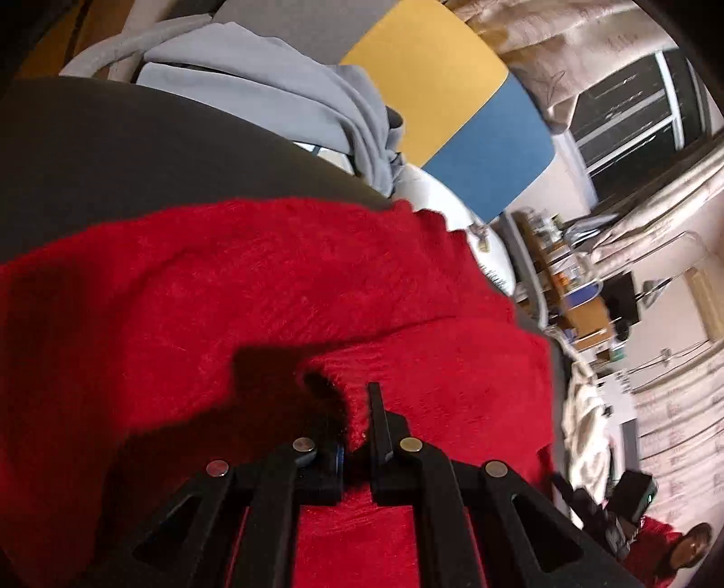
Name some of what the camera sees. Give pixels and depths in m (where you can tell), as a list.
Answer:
- person (678,552)
- red sweater (271,289): 0.147 m

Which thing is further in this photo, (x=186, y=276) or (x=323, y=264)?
(x=323, y=264)

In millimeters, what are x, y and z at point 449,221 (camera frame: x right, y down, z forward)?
(225, -223, 621)

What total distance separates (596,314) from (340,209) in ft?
7.999

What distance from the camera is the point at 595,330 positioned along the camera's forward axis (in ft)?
5.384

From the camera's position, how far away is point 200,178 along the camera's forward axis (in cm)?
15.3

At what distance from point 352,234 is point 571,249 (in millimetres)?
1623

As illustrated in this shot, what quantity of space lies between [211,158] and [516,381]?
1.135ft

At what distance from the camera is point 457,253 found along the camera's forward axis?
0.281 m

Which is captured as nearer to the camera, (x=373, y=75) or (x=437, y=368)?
(x=437, y=368)

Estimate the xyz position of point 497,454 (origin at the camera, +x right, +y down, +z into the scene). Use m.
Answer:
(0.121, 0.120, 0.195)

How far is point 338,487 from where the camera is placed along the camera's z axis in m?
0.064

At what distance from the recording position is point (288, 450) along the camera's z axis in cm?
7.5

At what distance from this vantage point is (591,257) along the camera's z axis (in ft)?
3.902

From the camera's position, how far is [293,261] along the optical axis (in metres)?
0.160

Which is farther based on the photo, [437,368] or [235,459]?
[437,368]

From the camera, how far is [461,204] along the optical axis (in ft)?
2.266

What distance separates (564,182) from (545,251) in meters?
0.407
